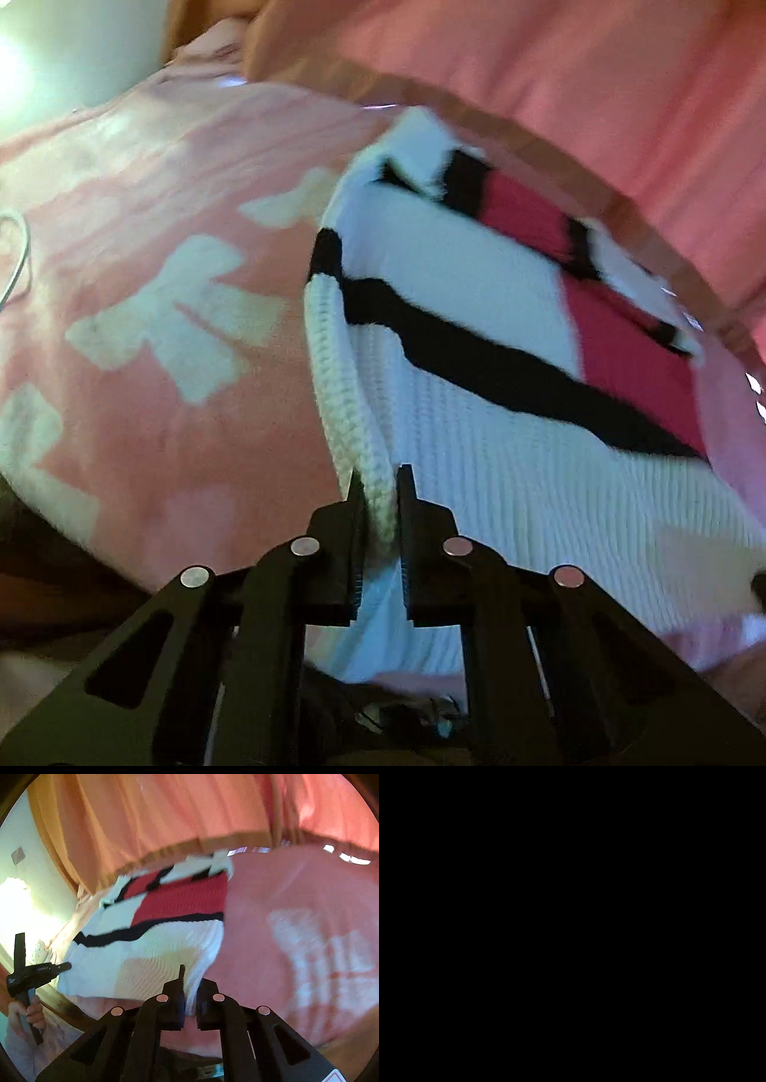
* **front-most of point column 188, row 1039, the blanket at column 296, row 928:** Point column 188, row 1039.
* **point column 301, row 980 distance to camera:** 12.6cm.
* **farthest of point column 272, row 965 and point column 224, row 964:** Point column 224, row 964.
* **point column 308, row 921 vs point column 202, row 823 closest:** Point column 308, row 921.
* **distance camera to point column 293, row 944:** 15.8cm.
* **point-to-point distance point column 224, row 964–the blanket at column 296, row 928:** 12.0cm.
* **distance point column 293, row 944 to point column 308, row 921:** 5.6cm.
